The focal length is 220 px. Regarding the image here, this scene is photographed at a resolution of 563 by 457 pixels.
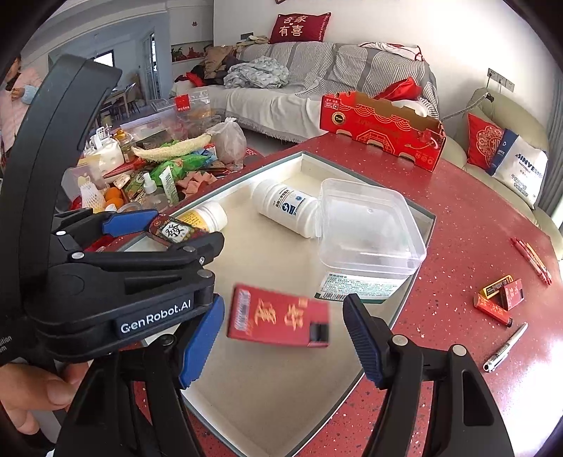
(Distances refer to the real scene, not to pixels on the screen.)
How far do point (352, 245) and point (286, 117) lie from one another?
1.394 m

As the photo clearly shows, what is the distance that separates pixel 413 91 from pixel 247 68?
1.416 meters

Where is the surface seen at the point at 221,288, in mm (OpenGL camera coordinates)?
(-54, -41, -178)

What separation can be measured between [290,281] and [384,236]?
9.2 cm

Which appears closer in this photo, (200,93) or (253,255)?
(253,255)

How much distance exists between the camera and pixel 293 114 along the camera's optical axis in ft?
3.980

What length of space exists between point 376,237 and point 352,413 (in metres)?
0.127

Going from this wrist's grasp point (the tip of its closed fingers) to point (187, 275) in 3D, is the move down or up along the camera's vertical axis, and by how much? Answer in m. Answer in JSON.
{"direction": "up", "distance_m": 0.022}

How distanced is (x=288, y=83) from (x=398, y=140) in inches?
66.75

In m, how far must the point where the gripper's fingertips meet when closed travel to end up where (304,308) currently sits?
0.022

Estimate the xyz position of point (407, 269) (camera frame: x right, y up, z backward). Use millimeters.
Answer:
(78, -18, -120)

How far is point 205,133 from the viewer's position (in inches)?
24.68

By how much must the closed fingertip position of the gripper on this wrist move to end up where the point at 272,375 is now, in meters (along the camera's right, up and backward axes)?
(-0.009, -0.059, -0.003)

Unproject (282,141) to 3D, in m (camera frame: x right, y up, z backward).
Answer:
(-0.011, 0.748, -1.506)

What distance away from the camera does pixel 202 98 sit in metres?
0.574

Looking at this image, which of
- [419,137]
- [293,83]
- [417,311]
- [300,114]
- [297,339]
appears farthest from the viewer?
[293,83]

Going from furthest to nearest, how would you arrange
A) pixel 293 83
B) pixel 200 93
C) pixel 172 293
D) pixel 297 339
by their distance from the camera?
pixel 293 83 > pixel 200 93 > pixel 297 339 > pixel 172 293

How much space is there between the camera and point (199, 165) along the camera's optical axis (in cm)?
57.2

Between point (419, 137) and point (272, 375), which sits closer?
point (272, 375)

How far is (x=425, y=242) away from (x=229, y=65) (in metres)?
2.570

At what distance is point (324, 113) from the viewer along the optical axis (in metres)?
0.440

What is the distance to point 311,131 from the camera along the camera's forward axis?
119.5 centimetres

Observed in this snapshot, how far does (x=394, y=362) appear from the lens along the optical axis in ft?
0.203

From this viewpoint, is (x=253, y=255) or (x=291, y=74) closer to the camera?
(x=253, y=255)

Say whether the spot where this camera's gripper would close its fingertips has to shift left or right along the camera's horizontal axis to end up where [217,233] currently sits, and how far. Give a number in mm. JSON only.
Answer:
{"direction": "left", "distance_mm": 47}

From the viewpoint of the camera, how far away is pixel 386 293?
14.1 cm

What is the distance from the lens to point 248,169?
324 millimetres
